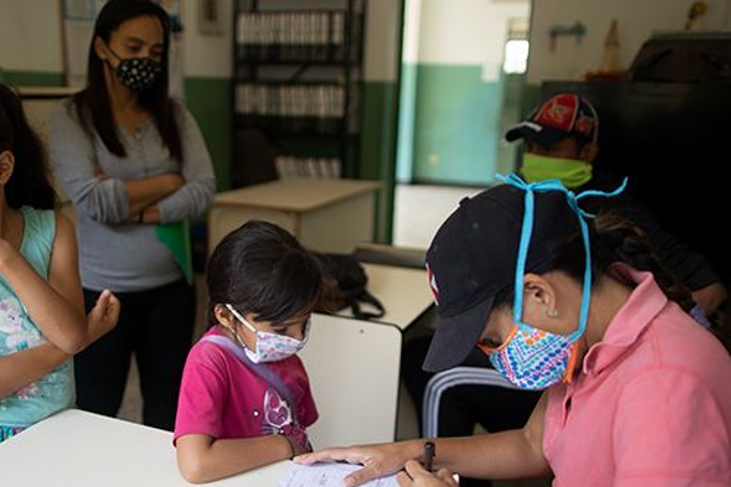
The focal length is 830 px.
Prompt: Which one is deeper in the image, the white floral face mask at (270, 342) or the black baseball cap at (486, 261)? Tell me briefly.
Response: That would be the white floral face mask.

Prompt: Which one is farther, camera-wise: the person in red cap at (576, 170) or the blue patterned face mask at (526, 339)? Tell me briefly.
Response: I think the person in red cap.

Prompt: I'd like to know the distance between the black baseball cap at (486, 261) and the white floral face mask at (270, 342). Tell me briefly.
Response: Approximately 44.2 cm.

